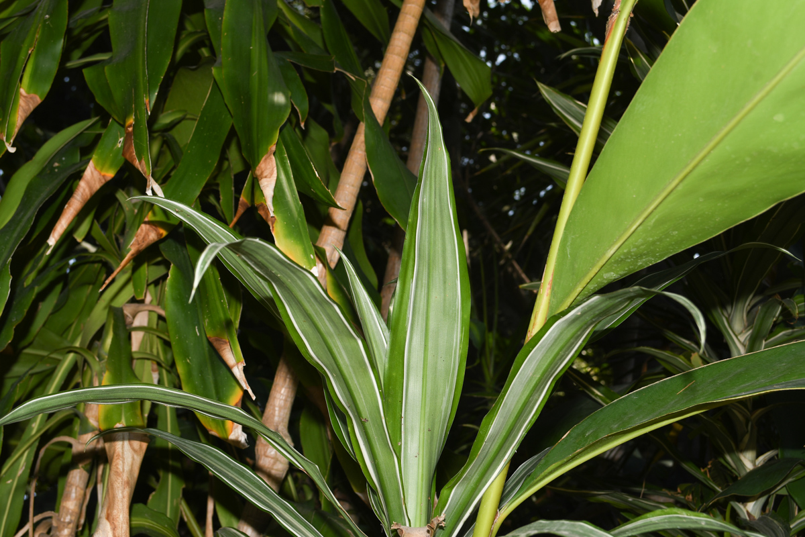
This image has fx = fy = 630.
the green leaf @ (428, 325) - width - 0.051 m
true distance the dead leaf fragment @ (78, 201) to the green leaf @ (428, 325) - 0.378 m
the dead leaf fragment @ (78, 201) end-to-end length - 0.093 m
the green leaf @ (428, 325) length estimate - 0.302 m
